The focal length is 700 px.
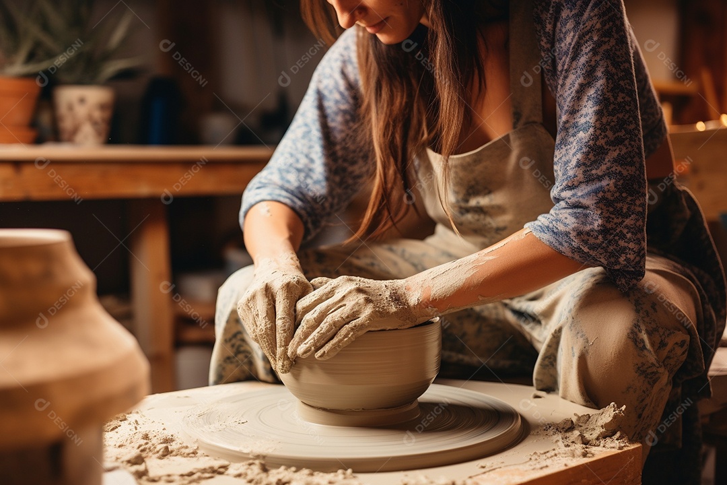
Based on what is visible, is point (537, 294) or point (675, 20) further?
point (675, 20)

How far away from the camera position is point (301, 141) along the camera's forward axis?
1730 millimetres

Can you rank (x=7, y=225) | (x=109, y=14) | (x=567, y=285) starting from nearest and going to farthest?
(x=567, y=285) → (x=7, y=225) → (x=109, y=14)

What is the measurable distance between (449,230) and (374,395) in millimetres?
669

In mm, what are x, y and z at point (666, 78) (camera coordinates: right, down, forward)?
(1913, -1036, 4441)

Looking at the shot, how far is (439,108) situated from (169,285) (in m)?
1.46

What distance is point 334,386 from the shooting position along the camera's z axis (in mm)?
1145

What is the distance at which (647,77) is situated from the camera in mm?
1498

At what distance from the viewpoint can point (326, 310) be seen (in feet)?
3.80

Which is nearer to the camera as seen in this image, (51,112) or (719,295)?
(719,295)

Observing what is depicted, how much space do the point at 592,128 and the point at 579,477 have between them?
0.58 meters

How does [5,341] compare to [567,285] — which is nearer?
[5,341]

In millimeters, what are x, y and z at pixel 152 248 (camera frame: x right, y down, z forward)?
(-763, 23, 2539)

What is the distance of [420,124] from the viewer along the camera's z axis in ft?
4.93

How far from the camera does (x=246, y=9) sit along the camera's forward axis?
11.0 ft

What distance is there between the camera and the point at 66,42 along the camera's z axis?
2580 mm

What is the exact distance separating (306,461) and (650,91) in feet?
3.53

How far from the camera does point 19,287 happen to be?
2.29 feet

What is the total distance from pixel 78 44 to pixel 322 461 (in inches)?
84.3

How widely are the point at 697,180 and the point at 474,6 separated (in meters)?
1.55

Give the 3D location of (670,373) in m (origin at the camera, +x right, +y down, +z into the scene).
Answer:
(0.57, 0.24, 1.31)

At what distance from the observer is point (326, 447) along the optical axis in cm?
106

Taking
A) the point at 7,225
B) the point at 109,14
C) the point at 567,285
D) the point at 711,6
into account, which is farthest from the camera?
the point at 711,6
